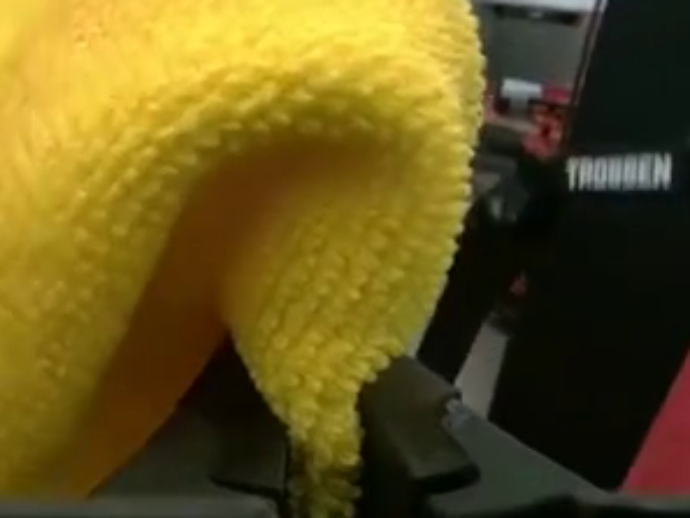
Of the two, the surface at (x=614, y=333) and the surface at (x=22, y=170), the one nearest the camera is the surface at (x=22, y=170).
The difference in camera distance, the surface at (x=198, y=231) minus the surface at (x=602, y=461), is -229.1 centimetres.
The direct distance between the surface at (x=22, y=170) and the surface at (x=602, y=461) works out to 249.6 centimetres.
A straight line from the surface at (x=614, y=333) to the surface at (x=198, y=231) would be 235.9 centimetres long.
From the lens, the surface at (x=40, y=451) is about 8.4 centimetres away.
